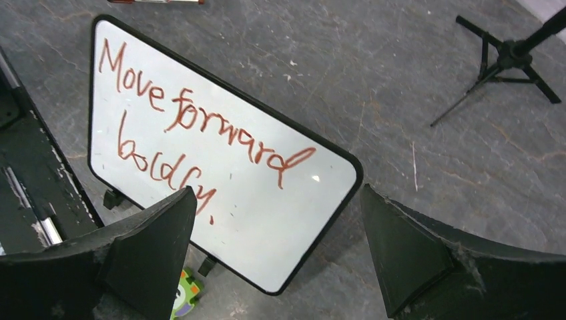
State the lateral offset of the whiteboard seen at (x=183, y=133) with respect to the gripper tips.
(1) 9.7 centimeters right
(2) 9.7 centimeters left
Answer: 2
Tell me how much farther the gripper must advance to line up with the whiteboard seen at (x=183, y=133).
(1) 12.5 centimeters
(2) 5.8 centimeters
Answer: 1
